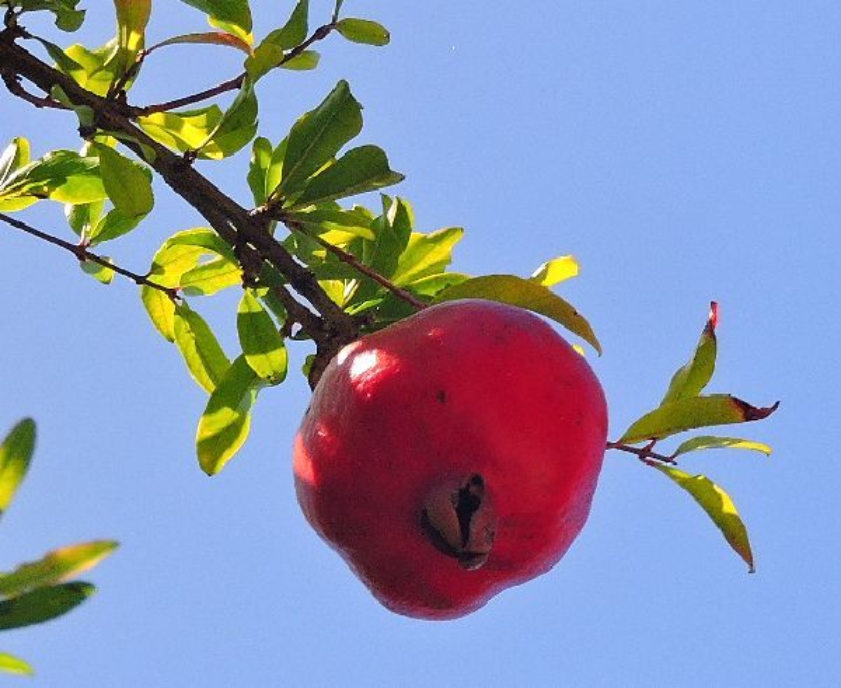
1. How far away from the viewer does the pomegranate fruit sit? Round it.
about 0.43 metres
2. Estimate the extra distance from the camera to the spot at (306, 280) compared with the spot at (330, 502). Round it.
about 0.08 metres
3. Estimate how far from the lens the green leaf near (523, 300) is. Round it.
about 0.51 metres
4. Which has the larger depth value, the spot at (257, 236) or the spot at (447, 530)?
the spot at (257, 236)
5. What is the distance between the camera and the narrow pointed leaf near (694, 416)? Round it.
about 0.51 metres
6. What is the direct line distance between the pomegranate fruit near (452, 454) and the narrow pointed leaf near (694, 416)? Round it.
about 0.11 metres
